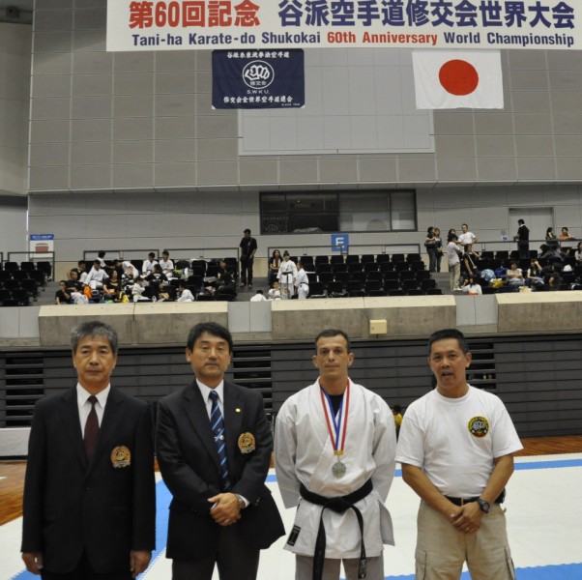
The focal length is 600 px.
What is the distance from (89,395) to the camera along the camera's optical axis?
3.28 m

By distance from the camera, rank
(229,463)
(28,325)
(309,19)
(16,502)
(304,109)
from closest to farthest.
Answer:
(229,463) < (16,502) < (309,19) < (28,325) < (304,109)

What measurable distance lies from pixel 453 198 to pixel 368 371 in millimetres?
9362

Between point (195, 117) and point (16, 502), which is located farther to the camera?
point (195, 117)

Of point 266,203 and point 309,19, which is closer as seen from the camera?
point 309,19

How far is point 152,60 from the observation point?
68.0ft

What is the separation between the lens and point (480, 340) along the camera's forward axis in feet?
48.4

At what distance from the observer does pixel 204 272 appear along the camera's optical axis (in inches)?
676

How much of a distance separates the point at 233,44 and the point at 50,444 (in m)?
9.57

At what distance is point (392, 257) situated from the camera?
1866cm

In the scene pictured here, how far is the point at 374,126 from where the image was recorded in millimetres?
20422

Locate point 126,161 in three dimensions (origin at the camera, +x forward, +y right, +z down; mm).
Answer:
(20391, -5568, -4327)

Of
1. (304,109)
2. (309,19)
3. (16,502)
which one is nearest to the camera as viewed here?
(16,502)

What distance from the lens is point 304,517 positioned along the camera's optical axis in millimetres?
3400

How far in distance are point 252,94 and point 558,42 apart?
602 centimetres

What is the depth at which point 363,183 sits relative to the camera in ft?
67.1

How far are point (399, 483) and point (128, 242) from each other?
1494cm

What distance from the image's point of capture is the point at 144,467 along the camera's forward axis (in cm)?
318

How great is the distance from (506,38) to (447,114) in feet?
30.9

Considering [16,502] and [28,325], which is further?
[28,325]

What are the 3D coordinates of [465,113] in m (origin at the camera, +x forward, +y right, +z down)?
(20.80, 6.01, -6.08)

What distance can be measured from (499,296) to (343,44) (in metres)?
6.95

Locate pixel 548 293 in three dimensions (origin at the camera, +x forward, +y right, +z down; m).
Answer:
(14.46, 6.17, 0.08)
